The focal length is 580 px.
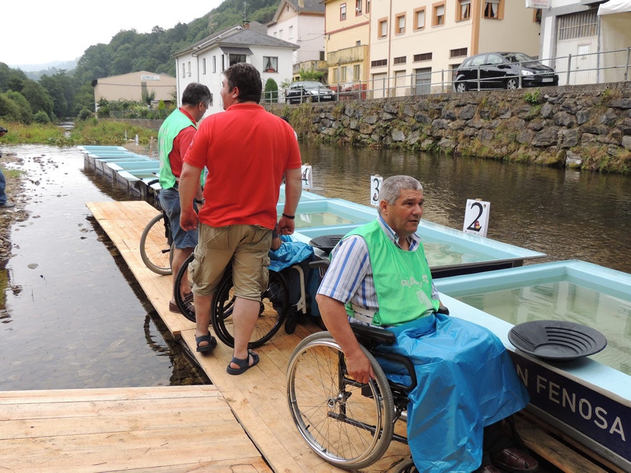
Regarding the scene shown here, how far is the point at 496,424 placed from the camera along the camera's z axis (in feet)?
7.67

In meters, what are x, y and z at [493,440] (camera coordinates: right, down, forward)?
(0.71, 0.81, 2.29)

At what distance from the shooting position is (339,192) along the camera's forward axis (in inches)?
468

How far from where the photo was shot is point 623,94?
14.0 meters

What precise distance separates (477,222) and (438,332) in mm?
3122

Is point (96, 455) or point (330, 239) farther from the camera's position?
point (330, 239)

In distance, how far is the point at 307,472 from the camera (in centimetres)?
246

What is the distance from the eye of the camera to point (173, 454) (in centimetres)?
254

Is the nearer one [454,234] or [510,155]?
[454,234]

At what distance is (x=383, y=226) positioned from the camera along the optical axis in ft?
7.98

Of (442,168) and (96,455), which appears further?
(442,168)

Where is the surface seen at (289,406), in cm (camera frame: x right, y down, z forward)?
(-12, 80, 270)

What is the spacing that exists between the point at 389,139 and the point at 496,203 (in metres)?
12.4

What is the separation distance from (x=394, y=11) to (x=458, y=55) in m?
6.24

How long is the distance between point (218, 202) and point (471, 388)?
169cm

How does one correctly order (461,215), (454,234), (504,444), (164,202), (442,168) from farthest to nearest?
(442,168) → (461,215) → (454,234) → (164,202) → (504,444)

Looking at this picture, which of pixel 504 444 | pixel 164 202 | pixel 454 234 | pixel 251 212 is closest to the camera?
pixel 504 444

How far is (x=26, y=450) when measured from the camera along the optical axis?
2480 mm

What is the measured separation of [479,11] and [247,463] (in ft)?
91.0

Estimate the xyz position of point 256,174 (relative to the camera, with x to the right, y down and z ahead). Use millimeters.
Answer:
(-323, -341, 3160)

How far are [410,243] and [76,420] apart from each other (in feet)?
5.90

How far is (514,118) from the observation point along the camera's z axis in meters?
17.0

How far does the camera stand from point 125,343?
14.5 ft
